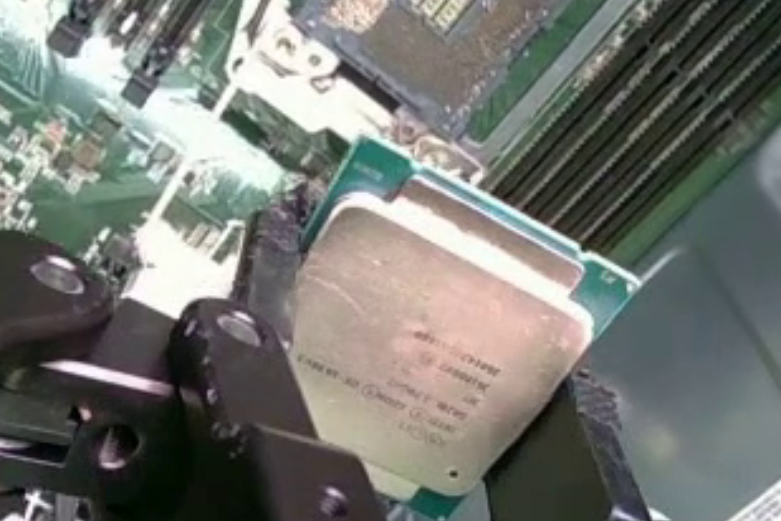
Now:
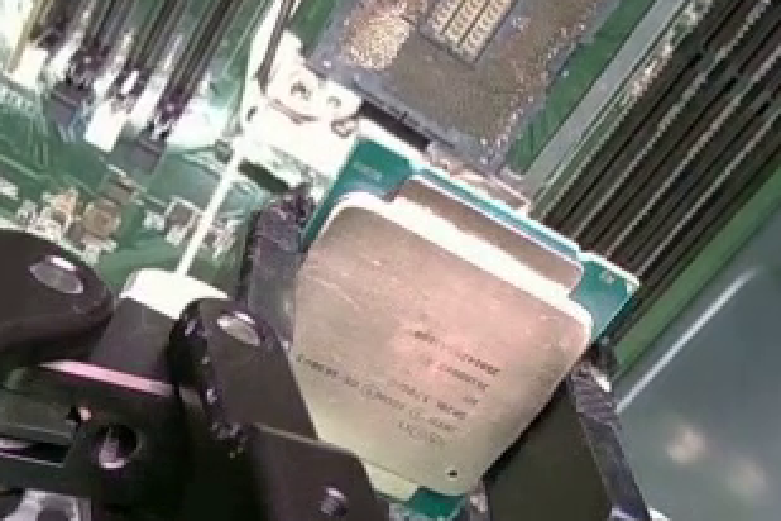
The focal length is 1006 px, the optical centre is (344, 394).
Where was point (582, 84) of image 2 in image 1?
[540, 65]
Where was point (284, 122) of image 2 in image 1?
[268, 74]
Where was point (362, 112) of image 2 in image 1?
[340, 71]
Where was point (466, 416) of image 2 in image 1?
moved
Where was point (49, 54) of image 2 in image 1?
out of view
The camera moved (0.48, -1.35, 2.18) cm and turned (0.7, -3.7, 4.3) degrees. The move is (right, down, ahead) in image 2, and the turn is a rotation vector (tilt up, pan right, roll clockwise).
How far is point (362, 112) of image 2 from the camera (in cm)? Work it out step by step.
Match in image 1: (340, 71)
Lens distortion: small
Corrected for the turn = (340, 71) rotated by (-0.7, 3.7, -4.3) degrees = (381, 83)
Disparity in y = 83 - 112 = -29 px
Pixels from centre = 83 - 394 = -311 px
Depth = (focal length * move down - pixels from centre * move ahead) / disparity = (1006 * (-1.35) - (-311) * 2.18) / (-29) = (-1358.1 - (-677.98)) / (-29) = -680.12 / (-29) = 23.5 cm
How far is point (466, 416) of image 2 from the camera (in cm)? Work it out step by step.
Match in image 1: it moved, so can't triangulate
Estimated depth ≈ 15.3 cm
